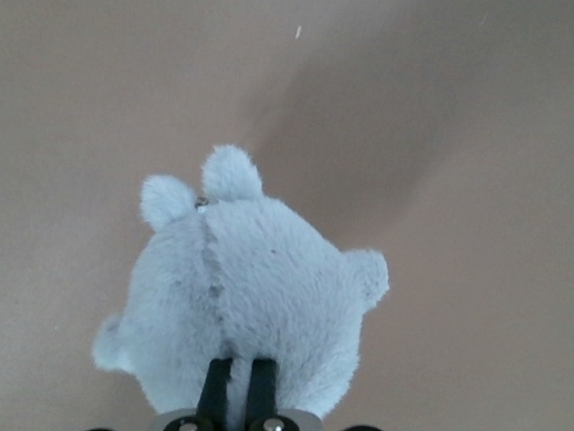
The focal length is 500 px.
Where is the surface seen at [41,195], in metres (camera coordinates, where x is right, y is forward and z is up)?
(-0.143, 0.284, 0.012)

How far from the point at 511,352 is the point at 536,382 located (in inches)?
1.19

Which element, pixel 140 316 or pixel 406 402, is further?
pixel 406 402

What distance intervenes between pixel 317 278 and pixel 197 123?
15.2cm

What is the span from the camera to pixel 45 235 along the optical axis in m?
0.291

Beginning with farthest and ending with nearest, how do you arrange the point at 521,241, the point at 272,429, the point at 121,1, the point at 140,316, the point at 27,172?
1. the point at 521,241
2. the point at 27,172
3. the point at 121,1
4. the point at 140,316
5. the point at 272,429

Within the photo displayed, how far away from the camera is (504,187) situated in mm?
297

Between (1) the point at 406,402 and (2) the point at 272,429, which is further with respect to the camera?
(1) the point at 406,402

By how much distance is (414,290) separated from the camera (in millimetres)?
312

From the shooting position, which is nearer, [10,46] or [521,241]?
[10,46]

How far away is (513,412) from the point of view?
1.112 ft

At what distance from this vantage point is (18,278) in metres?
0.297

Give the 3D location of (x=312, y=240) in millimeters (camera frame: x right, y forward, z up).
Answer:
(9, 169, -8)

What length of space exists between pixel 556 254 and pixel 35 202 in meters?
0.316

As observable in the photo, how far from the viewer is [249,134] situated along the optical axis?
0.282 metres

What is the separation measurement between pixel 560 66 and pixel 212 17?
0.196 m

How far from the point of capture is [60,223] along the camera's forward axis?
0.289 m

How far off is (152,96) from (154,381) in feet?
0.554

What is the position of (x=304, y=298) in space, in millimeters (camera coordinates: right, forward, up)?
(5, 154, -26)

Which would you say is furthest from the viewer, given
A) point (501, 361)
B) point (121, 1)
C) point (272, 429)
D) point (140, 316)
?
point (501, 361)

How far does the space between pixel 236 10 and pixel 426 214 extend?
0.524 ft

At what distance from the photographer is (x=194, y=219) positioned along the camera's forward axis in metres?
0.170

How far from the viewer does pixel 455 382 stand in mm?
331
